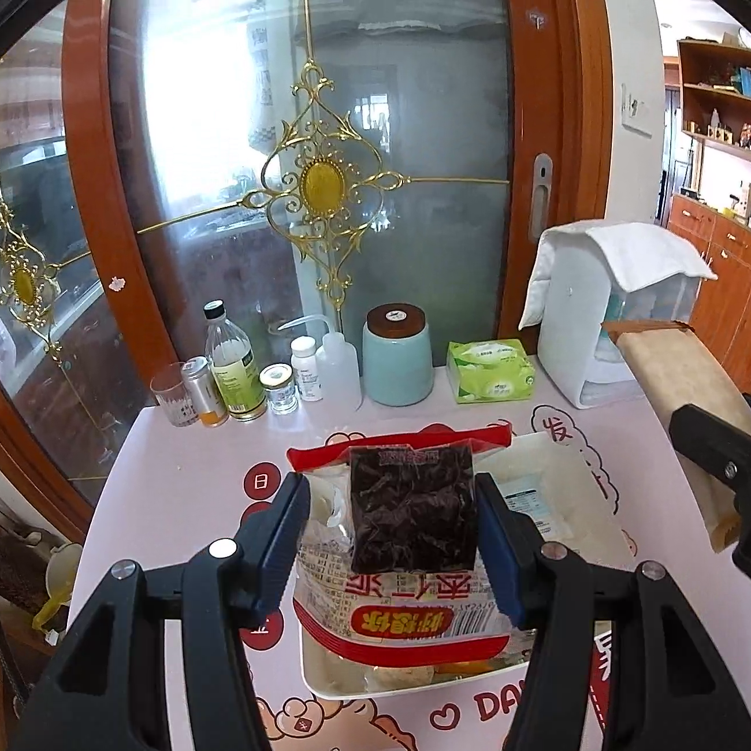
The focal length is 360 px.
Question: Hey, quick question: would the teal canister be narrow enough for the gripper if the fingers open to 20 centimeters?
a: No b: Yes
Answer: b: Yes

Question: To sit in the horizontal centre of the image, should the green tissue pack move right or left?
a: left b: right
Answer: a: left

Question: Direction check: does moving the teal canister to the white snack tray at [594, 509] mean going left or right in the image?
a: right b: left
Answer: a: right

Question: If a person carried the white snack tray at [594, 509] to the green tissue pack, would they be moving it farther from the camera or closer to the camera?
a: farther b: closer
Answer: a: farther

Question: Given the teal canister, is the white snack tray at [594, 509] down or up from it in the picture?
a: up b: down
Answer: b: down

Question: Up or down in the image: which way must the white snack tray at [594, 509] move to reach the green tissue pack?
a: up b: down
Answer: a: up

